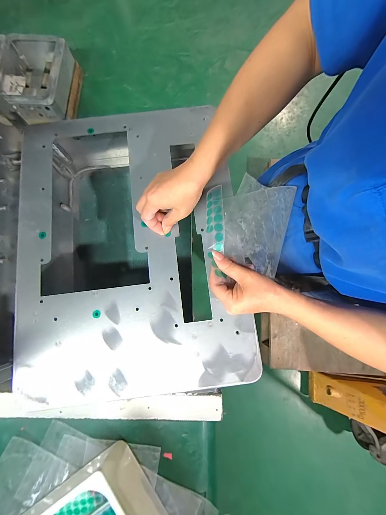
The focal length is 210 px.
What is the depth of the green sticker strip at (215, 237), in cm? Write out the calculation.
Opposite edges: (215, 186), (217, 276)
Physical size: about 12.3 cm
Size in pixels = sqrt((217 - 215)^2 + (276 - 186)^2) = 90 px
Depth = focal length * physical size / size in pixels = 210 * 12.3 / 90 = 28.7 cm
